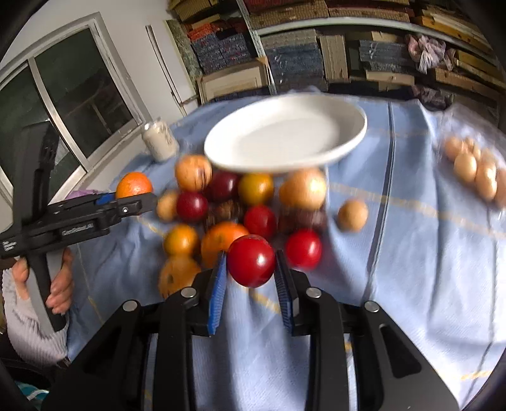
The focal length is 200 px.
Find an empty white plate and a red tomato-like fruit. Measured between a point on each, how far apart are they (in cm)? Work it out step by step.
Empty white plate: at (285, 133), depth ≈ 30.7 cm
Red tomato-like fruit: at (251, 261), depth ≈ 10.5 cm
Offset across the image ≈ 16.6 cm
Depth offset = 30.7 - 10.5 = 20.2 cm
Total distance = √(offset across the image² + depth offset²) = √(16.6² + 20.2²) = 26.1 cm
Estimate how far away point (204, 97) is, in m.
1.449
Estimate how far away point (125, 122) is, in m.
1.145
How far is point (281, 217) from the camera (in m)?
0.168
